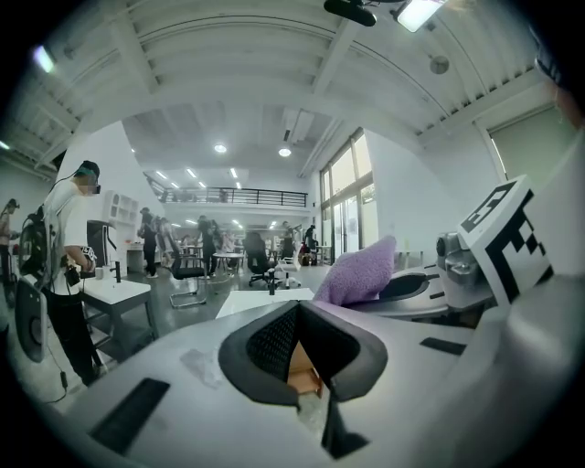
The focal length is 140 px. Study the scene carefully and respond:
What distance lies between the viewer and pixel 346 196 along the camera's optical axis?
14.284 ft

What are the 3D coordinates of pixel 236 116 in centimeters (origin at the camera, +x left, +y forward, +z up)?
(194.7, 350.0, 382.7)

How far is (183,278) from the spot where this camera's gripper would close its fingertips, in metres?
2.048

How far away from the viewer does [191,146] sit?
4.247 m

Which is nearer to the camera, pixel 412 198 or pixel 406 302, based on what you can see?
pixel 406 302

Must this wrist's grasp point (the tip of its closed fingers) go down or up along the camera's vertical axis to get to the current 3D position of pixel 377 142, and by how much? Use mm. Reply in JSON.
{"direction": "up", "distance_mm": 2162}

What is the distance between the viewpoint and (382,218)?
8.616 feet

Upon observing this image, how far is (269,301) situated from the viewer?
840 millimetres

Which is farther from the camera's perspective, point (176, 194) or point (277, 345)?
point (176, 194)

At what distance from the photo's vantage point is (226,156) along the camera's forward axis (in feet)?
16.911

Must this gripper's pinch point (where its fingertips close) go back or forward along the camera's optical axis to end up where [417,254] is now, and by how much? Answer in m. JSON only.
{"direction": "forward", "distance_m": 1.605}

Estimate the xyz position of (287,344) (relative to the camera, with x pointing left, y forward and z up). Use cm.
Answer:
(0.6, 8.4, -8.0)

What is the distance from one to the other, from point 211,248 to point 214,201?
400.0 centimetres

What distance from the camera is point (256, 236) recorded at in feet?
8.069

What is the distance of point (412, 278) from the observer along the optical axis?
117 millimetres

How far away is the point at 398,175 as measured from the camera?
2.175 metres

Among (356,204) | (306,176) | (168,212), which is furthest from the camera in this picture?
(306,176)

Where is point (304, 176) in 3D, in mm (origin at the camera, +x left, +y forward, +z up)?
(-456, 6731, 2888)

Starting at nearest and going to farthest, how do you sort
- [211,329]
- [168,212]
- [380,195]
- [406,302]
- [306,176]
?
[211,329] < [406,302] < [380,195] < [168,212] < [306,176]

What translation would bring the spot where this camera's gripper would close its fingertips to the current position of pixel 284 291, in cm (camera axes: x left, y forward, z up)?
(9.6, 93.0, -40.4)

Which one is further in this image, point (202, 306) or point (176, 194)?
point (176, 194)

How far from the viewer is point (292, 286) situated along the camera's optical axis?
2.604 meters

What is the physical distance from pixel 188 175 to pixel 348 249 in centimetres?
719.9

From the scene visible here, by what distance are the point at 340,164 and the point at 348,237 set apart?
273.1cm

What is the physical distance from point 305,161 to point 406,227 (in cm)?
527.7

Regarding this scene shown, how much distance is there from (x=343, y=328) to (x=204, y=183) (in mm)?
7285

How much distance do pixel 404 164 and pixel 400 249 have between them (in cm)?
161.3
